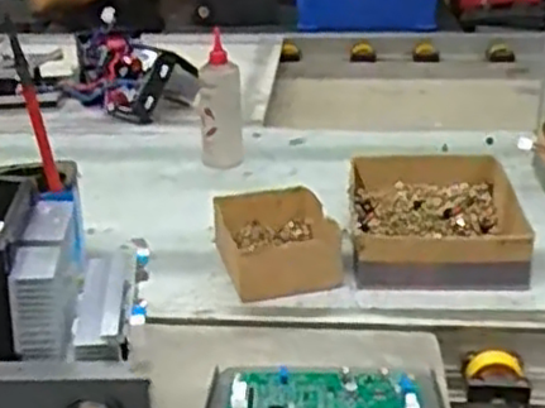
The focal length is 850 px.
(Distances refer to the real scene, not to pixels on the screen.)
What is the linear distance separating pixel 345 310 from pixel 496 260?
14.5 cm

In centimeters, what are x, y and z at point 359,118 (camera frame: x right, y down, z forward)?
(16.2, -15.9, 158.8)

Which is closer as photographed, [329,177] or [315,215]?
[315,215]

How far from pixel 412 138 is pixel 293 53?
2.020 ft

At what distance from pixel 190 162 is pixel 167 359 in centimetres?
43.1

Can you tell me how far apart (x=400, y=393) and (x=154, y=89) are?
31.93 inches

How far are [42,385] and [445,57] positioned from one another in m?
1.350

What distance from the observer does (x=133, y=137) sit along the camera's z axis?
1.217m

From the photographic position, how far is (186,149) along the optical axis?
1.144 metres

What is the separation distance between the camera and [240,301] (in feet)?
2.589

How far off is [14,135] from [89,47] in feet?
0.617

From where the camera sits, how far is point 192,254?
88.8 centimetres

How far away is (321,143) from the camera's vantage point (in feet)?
3.869

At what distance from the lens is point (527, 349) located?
0.751m

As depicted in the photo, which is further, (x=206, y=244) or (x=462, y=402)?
(x=206, y=244)

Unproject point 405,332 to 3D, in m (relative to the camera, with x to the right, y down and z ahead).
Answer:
(0.116, 0.113, 0.746)

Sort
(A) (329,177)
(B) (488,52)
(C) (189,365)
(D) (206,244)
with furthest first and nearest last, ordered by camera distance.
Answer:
(B) (488,52), (A) (329,177), (D) (206,244), (C) (189,365)

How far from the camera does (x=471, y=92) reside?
1.559 meters

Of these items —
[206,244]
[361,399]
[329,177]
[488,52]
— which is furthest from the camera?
[488,52]

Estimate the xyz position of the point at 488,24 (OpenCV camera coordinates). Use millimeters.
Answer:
(452, -376, 1803)

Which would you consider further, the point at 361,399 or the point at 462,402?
the point at 462,402

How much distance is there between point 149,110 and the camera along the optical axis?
1293 mm

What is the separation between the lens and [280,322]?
75.4 centimetres
